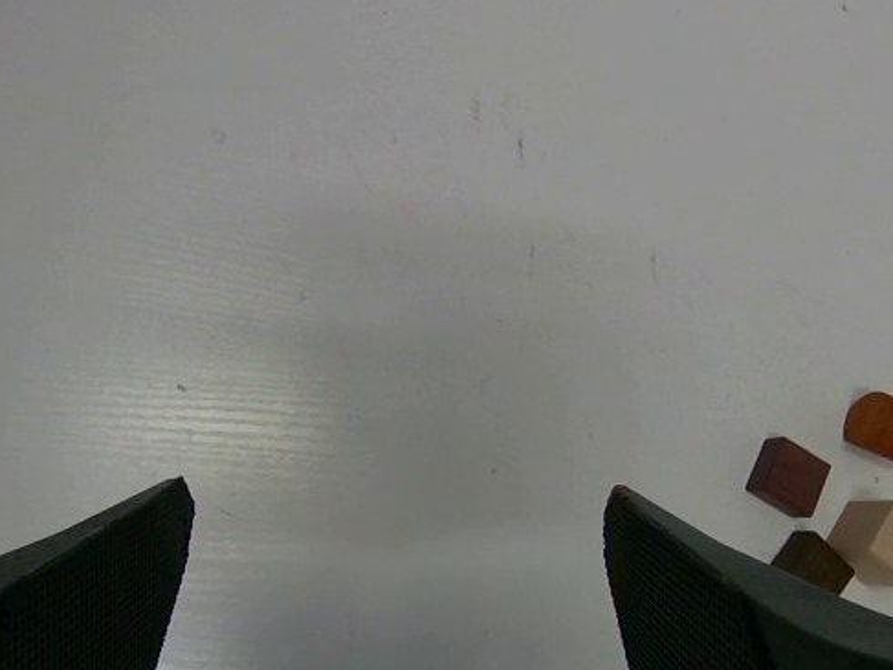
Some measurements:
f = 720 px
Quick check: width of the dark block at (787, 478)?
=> 3.2 centimetres wide.
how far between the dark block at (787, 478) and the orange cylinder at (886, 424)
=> 5.5 centimetres or so.
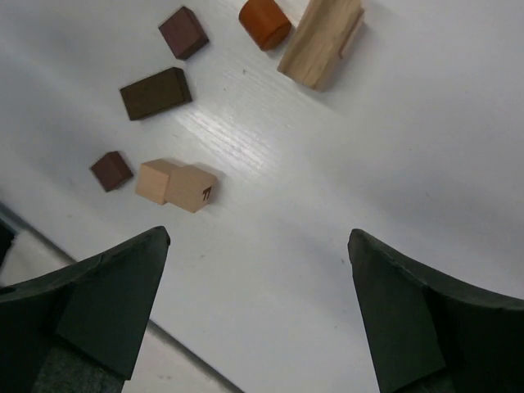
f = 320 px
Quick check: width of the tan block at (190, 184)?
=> 3.7 centimetres wide.
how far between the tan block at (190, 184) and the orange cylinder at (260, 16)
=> 14.2 centimetres or so.
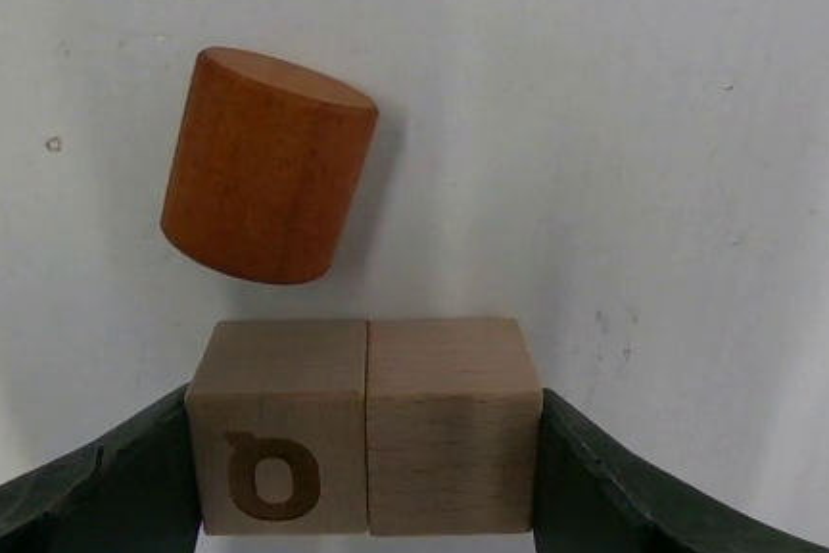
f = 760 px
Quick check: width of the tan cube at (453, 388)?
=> 2.9 centimetres wide.
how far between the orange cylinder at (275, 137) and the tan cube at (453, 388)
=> 5.0 centimetres or so.
